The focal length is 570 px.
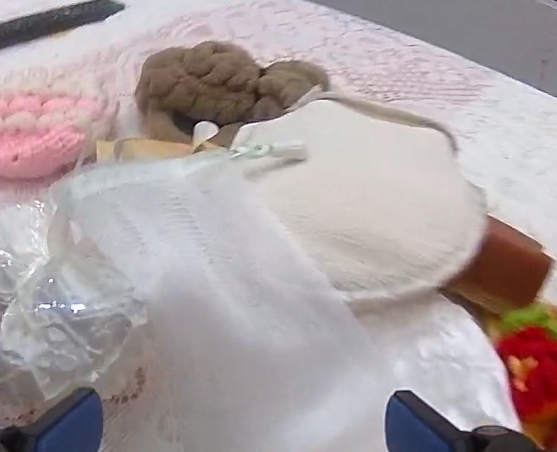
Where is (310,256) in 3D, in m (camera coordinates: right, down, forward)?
(0.013, 0.012, 0.232)

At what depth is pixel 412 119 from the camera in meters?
0.327

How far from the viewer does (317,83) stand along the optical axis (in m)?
0.391

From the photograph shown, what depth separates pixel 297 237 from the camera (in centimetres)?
23.8

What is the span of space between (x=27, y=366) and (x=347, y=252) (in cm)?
13.1

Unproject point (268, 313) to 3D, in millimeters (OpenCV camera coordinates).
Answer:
(-4, 33, 212)

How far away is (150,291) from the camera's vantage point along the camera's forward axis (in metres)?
0.199

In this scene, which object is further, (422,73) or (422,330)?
(422,73)

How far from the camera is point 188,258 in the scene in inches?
8.31

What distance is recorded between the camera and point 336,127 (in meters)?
0.305

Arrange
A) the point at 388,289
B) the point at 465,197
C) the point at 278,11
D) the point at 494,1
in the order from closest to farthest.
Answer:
the point at 388,289 → the point at 465,197 → the point at 278,11 → the point at 494,1

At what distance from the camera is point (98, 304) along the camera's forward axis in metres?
0.196

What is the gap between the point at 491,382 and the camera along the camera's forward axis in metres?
0.201

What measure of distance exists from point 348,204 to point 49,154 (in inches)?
7.64

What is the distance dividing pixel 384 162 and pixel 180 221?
0.362ft

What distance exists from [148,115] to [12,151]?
10.0cm

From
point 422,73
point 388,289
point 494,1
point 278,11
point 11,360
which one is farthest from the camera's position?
point 494,1

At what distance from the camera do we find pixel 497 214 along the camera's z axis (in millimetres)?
363

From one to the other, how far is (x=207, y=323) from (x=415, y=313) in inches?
3.38

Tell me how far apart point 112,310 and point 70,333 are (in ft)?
0.061

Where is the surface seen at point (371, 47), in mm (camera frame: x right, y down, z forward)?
(99, -189, 584)

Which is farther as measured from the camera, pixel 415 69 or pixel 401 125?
pixel 415 69

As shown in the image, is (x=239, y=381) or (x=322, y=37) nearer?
(x=239, y=381)
